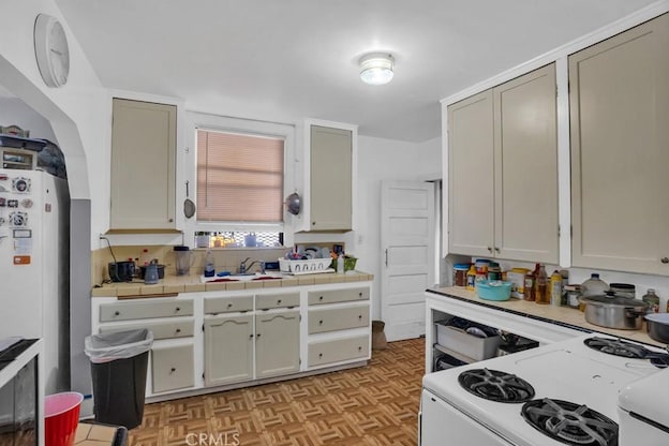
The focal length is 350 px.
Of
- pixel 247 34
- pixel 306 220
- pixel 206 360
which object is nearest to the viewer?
pixel 247 34

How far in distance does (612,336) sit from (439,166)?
116 inches

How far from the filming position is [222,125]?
350cm

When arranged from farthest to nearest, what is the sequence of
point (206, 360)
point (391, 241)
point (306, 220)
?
point (391, 241)
point (306, 220)
point (206, 360)

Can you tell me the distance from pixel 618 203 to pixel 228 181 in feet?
10.2

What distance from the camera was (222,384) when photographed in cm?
292

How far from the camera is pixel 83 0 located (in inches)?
67.5

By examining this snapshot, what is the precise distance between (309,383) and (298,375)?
0.14 meters

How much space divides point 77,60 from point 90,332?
6.10ft

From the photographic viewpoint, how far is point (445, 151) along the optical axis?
3.07 meters

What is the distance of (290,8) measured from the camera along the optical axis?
5.86ft

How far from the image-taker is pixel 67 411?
1.06 metres

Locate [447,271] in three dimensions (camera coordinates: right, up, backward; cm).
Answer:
(127, -55, -398)

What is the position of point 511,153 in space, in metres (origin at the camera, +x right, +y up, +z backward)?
(1.25, 0.49, -2.49)

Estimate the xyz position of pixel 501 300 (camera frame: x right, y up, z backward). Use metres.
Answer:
(1.14, -0.53, -2.42)

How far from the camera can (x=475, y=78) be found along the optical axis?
2.64 m

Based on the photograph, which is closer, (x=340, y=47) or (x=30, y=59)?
(x=30, y=59)

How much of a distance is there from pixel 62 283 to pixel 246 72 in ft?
6.78

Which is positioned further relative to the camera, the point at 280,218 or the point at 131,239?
the point at 280,218

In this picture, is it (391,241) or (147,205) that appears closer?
(147,205)

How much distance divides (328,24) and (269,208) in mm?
2174

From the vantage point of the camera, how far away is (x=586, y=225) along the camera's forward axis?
2063mm

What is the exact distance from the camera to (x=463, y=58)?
2.32m
